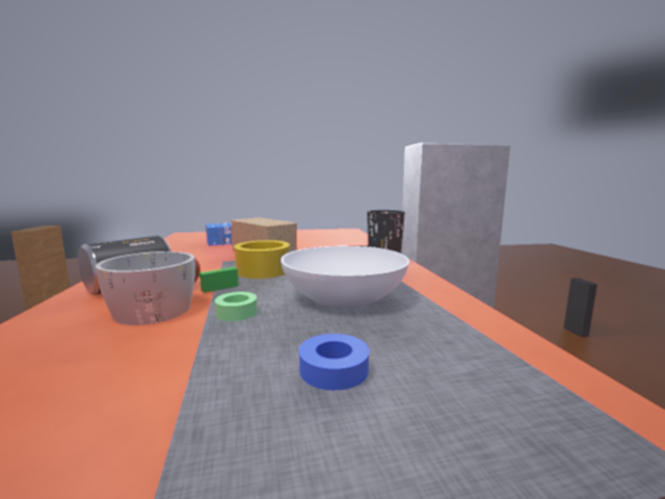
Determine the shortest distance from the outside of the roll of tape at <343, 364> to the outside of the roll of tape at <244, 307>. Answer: Approximately 12.0 centimeters.
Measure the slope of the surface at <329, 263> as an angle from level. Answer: Approximately 56 degrees.
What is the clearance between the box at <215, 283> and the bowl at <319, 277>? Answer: Approximately 8.1 centimeters.
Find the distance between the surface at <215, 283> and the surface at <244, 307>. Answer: Approximately 12.6 centimeters.
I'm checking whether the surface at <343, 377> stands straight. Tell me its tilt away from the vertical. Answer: Approximately 0 degrees.
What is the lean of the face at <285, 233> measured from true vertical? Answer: Approximately 0 degrees.
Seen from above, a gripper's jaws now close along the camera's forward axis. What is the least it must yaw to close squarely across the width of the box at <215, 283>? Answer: Approximately 38 degrees.
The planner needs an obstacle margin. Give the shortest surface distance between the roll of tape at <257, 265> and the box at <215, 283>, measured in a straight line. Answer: Approximately 3.6 centimeters.
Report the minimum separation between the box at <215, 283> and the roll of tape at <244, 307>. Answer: Approximately 7.7 centimeters.
